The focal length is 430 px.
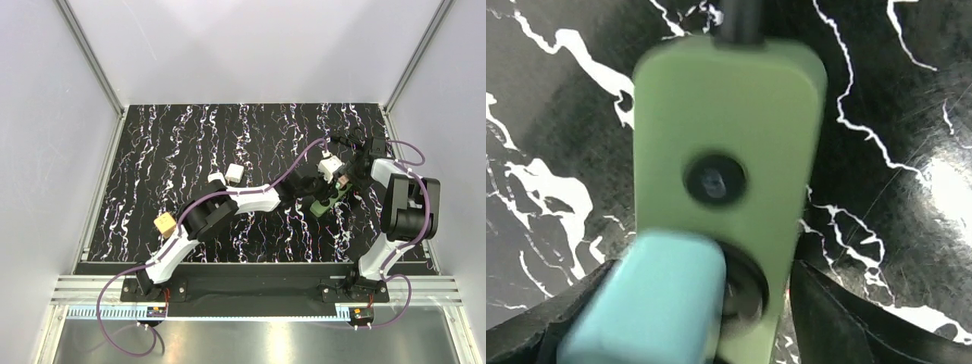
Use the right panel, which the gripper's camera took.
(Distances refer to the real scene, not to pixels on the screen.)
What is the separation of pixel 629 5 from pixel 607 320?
96 millimetres

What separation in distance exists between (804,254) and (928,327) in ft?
0.16

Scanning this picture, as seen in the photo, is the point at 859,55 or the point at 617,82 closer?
the point at 859,55

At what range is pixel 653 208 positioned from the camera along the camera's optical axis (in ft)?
0.39

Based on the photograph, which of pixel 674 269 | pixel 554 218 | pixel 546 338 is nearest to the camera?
pixel 546 338

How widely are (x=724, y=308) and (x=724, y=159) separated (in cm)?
4.6

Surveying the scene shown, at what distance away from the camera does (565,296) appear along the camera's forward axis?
10.5cm

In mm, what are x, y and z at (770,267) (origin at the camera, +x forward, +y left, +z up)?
(118, -11, -24)

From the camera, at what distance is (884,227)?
0.14 metres

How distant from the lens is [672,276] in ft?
0.33

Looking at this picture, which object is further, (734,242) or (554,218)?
(554,218)

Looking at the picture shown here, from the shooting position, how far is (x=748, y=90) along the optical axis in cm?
10.0

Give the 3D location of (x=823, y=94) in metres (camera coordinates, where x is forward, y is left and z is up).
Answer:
(0.105, -0.023, 0.021)

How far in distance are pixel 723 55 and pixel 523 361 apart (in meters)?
0.07

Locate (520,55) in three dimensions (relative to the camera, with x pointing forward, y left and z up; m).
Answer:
(0.150, 0.074, 0.045)

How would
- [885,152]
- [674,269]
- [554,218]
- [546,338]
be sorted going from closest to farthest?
[546,338], [674,269], [885,152], [554,218]

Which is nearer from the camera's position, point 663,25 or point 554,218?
point 663,25

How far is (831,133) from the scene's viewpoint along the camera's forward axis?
0.13 meters

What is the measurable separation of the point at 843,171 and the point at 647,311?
0.250ft

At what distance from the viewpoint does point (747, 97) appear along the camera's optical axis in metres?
0.10

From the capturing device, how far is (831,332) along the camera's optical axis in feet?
0.32

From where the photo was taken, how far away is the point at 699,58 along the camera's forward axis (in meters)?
0.10
